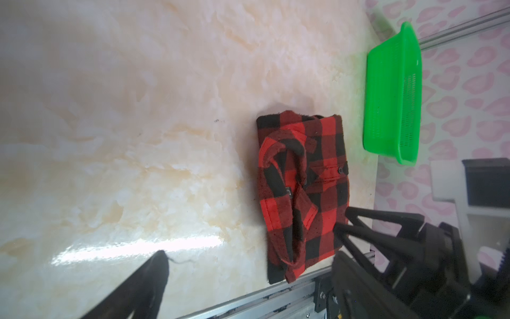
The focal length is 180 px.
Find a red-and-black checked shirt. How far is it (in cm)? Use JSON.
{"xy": [303, 182], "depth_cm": 27.5}
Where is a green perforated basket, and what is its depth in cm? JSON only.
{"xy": [394, 61], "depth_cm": 49.3}
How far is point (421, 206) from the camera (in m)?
0.598
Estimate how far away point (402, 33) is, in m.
0.481
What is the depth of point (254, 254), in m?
0.291
